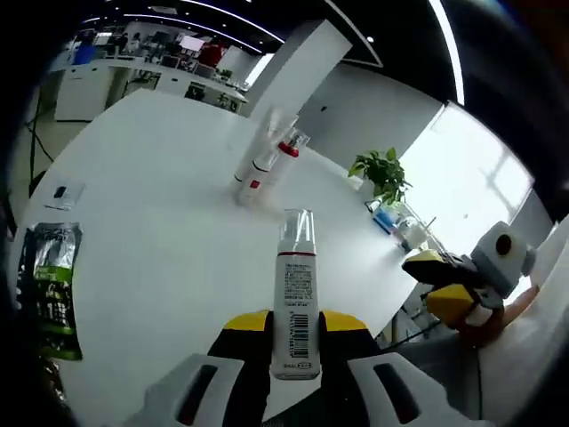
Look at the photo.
Does pixel (257, 288) or pixel (358, 85) sit farther from the camera?
Pixel (358, 85).
Does pixel (280, 257) or pixel (431, 239) sit farther from the camera?
Pixel (431, 239).
Does pixel (347, 120) or pixel (171, 253) sit farther from the camera?
Pixel (347, 120).
dist pixel (347, 120) to pixel (431, 239) in meters?
2.2m.
Depth to pixel (361, 141), please. Use meters.
2.5m.
Next, the distance between pixel (171, 253) and pixel (361, 141). Use meters.
2.9m.
Between pixel (257, 288) and pixel (358, 85), what's the distance in meters?
3.6m.
